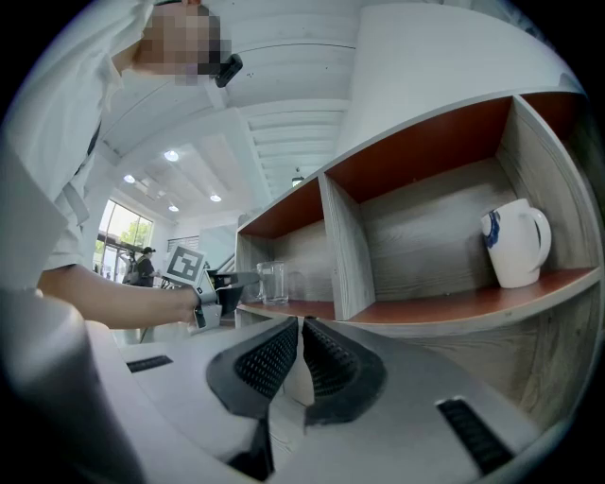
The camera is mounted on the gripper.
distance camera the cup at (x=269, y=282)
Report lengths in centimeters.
32.8 centimeters.

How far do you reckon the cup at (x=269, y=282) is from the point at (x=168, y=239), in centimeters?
636.0 centimeters.

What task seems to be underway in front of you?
Handling cups on a shelf

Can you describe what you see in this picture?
A fisheye view over a gripper's dark jaws shows a wooden shelf with a white mug and clear glassware, while a person in white reaches toward it from the left.

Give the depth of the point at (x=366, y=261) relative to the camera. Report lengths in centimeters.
24.5 centimeters.

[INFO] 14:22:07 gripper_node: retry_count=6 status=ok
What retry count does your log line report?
The log line reports a retry count of 6.

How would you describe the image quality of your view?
The scene is brightly lit but strongly distorted by a fisheye lens, with dark corners.

